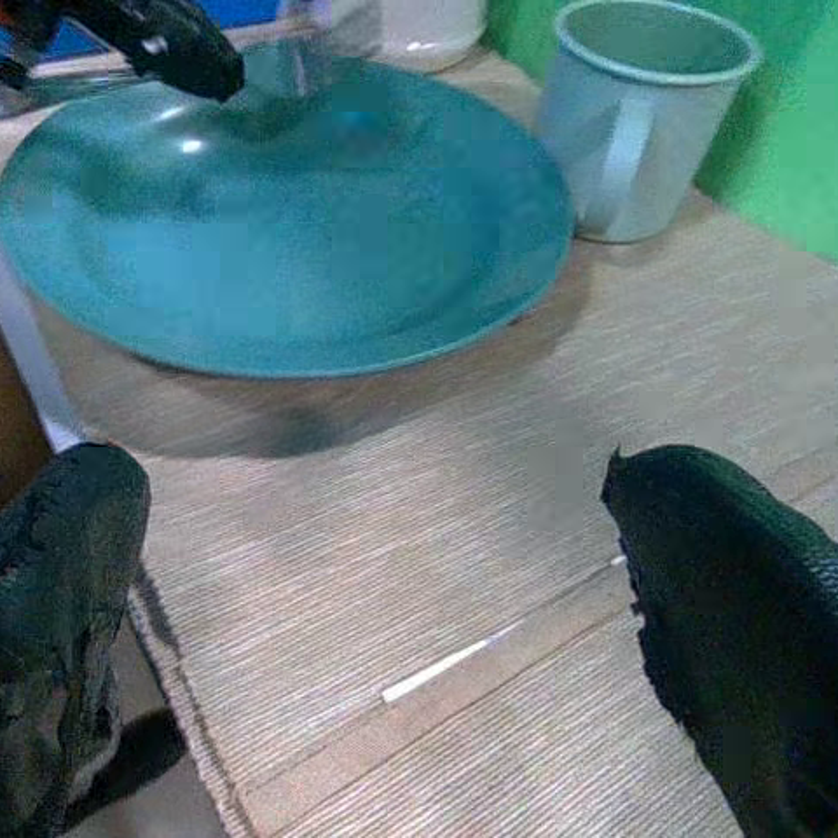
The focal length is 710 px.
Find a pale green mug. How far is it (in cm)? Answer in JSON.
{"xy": [636, 112], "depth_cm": 27.3}
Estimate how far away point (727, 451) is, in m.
0.253
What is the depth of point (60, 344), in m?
0.275
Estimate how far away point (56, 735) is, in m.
0.069
